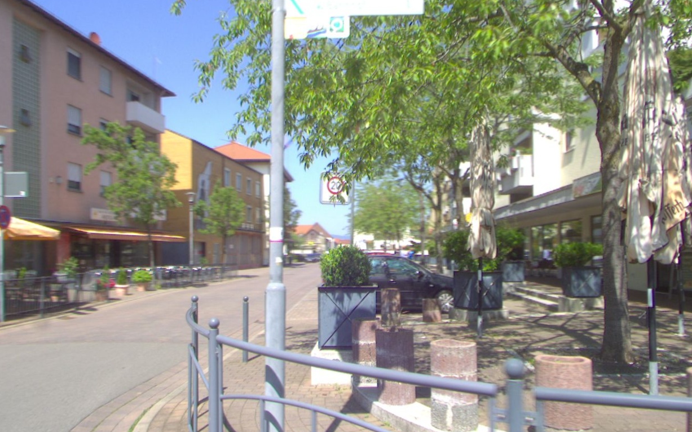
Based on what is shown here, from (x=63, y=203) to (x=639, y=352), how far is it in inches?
1040

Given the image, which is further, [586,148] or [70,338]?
[586,148]

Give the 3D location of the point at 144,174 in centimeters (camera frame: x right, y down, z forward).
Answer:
(-839, -166, 2273)

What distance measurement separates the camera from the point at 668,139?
507 cm

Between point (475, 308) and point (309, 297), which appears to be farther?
point (309, 297)

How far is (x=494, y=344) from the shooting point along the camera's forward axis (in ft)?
25.9

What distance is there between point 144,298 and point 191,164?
2438cm

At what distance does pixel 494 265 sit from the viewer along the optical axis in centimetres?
1055

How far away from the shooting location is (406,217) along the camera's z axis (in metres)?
43.0

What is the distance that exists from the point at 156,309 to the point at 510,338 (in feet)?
35.3

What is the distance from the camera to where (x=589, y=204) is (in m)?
18.8

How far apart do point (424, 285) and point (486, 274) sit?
3.79 m

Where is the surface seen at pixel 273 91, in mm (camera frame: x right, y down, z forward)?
(-419, -683, 3184)

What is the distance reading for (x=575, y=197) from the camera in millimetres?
16392

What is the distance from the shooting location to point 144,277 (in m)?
22.3

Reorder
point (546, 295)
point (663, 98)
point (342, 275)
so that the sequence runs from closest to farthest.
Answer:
point (663, 98) → point (342, 275) → point (546, 295)

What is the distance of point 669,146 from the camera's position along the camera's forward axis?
5.04m

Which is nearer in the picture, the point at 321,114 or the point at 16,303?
the point at 321,114

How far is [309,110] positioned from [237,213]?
33.5 metres

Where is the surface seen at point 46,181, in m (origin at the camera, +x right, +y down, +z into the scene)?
(-14.25, -1.59, 25.76)

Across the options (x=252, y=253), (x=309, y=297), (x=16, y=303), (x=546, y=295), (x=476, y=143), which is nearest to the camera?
(x=476, y=143)

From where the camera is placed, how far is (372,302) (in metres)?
6.21

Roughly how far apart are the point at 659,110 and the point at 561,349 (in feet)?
11.9
